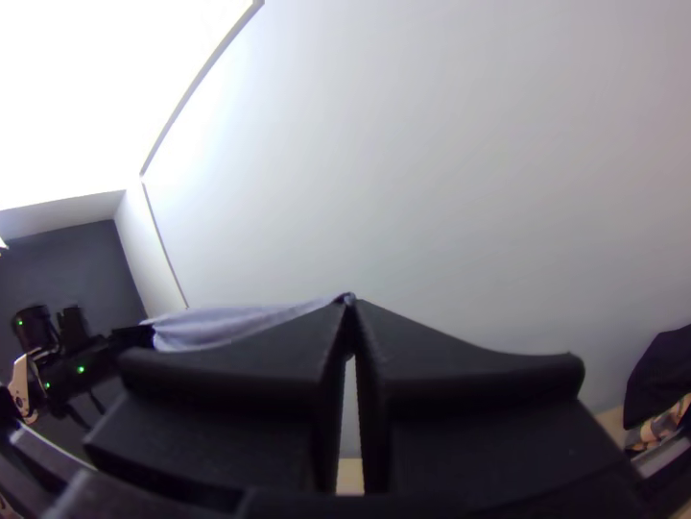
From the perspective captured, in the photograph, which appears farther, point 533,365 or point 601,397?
point 601,397

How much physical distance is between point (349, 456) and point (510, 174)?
2.752 feet

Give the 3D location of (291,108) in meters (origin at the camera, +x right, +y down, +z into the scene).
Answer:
(-0.125, -0.339, 0.684)

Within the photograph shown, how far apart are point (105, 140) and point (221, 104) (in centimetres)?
79.5

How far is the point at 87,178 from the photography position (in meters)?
1.186

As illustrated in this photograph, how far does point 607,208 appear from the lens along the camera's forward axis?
1.455 ft

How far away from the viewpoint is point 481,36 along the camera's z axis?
46.5 cm

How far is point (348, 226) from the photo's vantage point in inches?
26.97

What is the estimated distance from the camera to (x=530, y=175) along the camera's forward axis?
49.8cm

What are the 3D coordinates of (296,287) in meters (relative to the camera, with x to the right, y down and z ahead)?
(-0.119, 0.069, 0.788)

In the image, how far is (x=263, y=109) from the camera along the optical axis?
0.721 metres

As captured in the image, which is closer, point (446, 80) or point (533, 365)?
point (533, 365)

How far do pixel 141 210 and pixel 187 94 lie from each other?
58.4cm

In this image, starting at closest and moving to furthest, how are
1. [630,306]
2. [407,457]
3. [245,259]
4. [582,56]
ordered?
[407,457] < [582,56] < [630,306] < [245,259]

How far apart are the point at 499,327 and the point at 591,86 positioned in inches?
19.16

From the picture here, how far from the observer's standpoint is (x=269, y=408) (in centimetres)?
4.1

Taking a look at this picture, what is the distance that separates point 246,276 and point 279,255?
144 millimetres

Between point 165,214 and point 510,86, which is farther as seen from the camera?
point 165,214

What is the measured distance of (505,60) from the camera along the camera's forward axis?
0.460 meters

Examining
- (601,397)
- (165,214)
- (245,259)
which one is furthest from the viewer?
(165,214)

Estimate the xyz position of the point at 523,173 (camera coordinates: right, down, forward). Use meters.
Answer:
(0.312, -0.143, 0.502)

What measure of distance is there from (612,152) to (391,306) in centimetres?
53.5

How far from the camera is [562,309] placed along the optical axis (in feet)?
1.706
